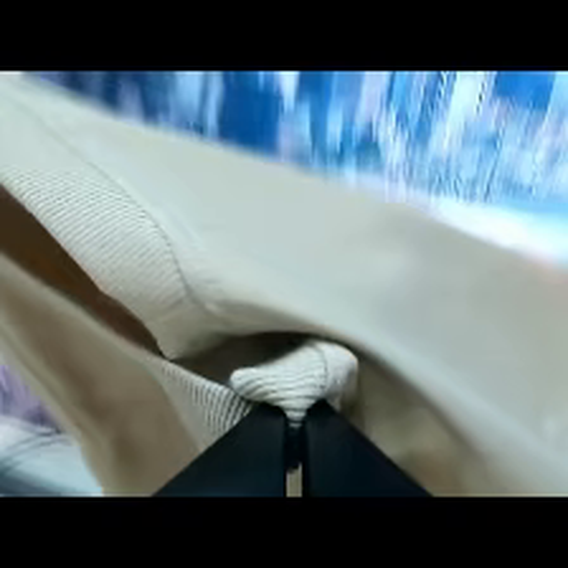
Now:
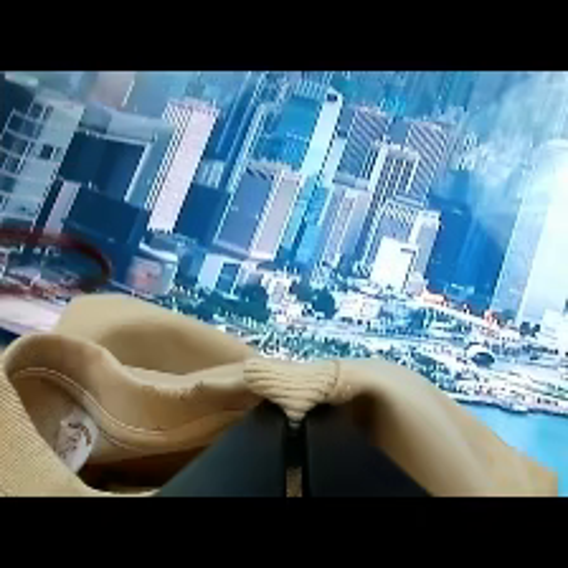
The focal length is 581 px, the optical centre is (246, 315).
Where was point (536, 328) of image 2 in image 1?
out of view
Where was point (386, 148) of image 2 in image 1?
out of view
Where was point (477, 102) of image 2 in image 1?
out of view
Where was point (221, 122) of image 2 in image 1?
out of view
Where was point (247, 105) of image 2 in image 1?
out of view
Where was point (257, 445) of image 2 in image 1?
on the gripper
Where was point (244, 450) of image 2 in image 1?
on the gripper
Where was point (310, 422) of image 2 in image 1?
on the gripper
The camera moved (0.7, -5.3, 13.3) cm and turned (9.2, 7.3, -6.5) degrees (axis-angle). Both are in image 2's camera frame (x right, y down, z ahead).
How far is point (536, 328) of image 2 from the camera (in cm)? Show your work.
Match in image 1: out of view, so can't triangulate
Estimated depth ≈ 32.7 cm
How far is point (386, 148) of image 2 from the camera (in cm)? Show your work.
Match in image 1: out of view, so can't triangulate
Estimated depth ≈ 37.9 cm
